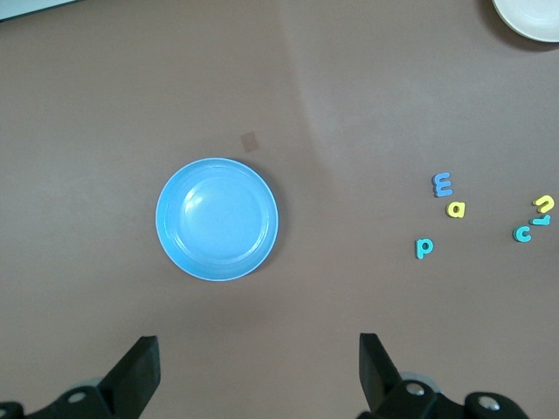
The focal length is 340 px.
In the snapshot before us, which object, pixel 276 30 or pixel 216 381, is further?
pixel 216 381

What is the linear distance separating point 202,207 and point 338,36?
0.348 m

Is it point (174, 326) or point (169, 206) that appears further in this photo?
point (174, 326)

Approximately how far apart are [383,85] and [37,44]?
57.0 centimetres

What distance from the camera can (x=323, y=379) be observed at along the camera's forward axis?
57.8 centimetres

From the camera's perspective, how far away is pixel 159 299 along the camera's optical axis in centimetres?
58.4

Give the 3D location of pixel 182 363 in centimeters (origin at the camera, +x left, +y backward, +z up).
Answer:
(17.5, -59.2, -26.5)

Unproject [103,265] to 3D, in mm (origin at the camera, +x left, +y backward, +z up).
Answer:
(311, -585, -91)

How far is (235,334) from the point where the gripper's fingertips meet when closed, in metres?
0.447

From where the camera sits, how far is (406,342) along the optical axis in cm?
56.3

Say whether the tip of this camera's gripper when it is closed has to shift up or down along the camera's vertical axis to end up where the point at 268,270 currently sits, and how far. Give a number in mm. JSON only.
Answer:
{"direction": "down", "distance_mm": 33}

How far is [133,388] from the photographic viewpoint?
123mm

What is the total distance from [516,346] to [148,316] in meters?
0.622

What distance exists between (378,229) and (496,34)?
0.347 m

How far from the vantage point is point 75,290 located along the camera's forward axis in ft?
1.943

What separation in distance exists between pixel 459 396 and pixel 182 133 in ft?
2.096

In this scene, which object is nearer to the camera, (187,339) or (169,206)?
(169,206)

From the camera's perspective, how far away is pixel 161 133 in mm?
557

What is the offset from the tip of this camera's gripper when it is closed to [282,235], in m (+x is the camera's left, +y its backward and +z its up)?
(-0.011, -0.395, 0.026)

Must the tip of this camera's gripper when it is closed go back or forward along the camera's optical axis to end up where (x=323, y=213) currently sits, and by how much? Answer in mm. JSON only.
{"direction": "forward", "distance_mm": 388}

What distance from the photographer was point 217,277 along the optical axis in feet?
1.815

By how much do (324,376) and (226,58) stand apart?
553mm

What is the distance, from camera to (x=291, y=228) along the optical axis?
1.829 feet

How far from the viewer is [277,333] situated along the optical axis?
575 mm

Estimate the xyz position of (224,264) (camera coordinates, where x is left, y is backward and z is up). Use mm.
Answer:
(95, -560, -85)
